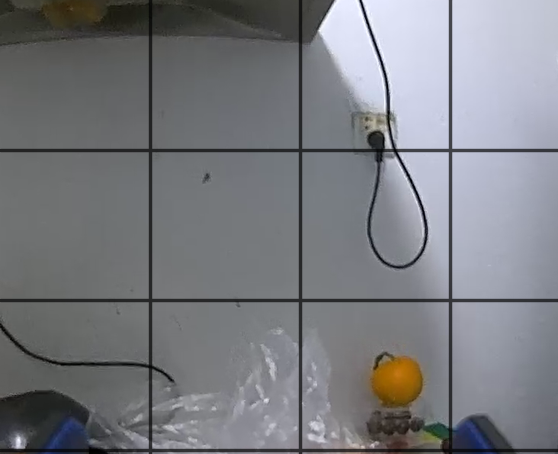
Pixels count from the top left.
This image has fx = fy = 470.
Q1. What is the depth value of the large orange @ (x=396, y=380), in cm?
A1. 76.8 centimetres.

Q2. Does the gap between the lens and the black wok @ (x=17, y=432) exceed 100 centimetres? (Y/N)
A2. N

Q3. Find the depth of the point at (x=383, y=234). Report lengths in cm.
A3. Depth: 91.5 centimetres.

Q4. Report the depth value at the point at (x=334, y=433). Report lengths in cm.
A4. The point at (x=334, y=433) sits about 61.8 centimetres away.

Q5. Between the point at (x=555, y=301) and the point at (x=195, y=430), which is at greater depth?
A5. The point at (x=555, y=301) is further away.

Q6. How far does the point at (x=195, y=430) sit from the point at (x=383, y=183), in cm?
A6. Roughly 58.7 centimetres.

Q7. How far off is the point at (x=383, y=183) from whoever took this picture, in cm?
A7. The camera is 92.4 centimetres from the point at (x=383, y=183).

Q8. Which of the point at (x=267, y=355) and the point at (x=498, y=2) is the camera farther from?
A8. The point at (x=498, y=2).

